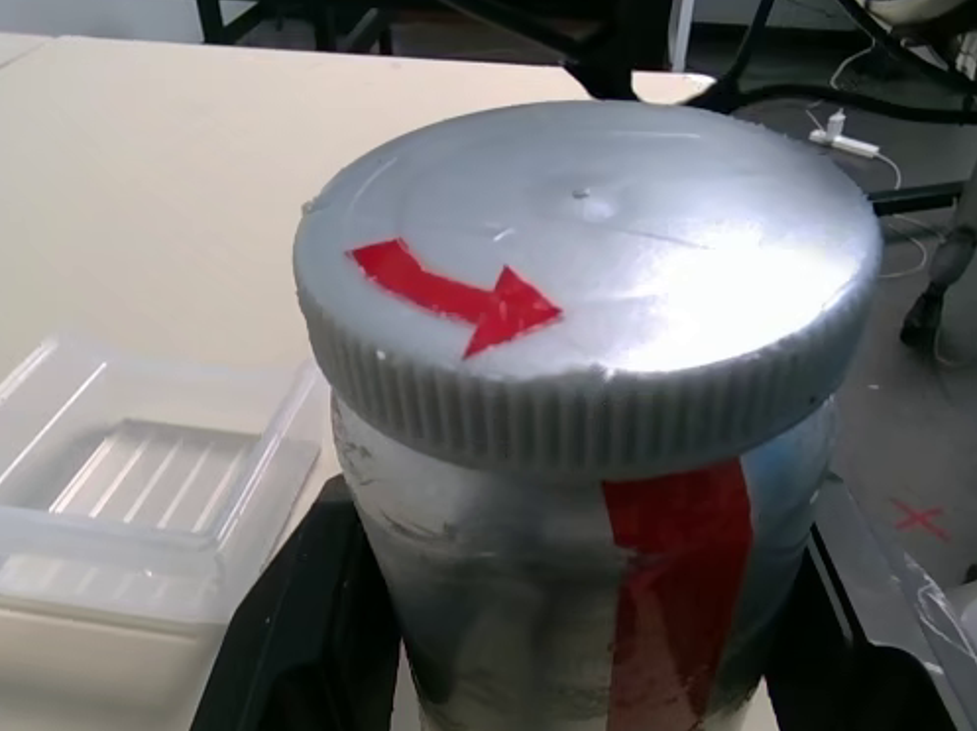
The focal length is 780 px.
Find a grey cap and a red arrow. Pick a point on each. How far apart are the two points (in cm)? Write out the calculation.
Grey cap: at (578, 285), depth ≈ 7.2 cm
Red arrow: at (504, 311), depth ≈ 6.9 cm
Offset in the image plane ≈ 0.7 cm
Depth offset = 7.2 - 6.9 = 0.3 cm
Total distance = √(offset in the image plane² + depth offset²) = √(0.7² + 0.3²) = 0.8 cm
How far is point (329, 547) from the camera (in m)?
0.099
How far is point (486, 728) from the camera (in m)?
0.100
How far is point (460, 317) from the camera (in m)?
0.069
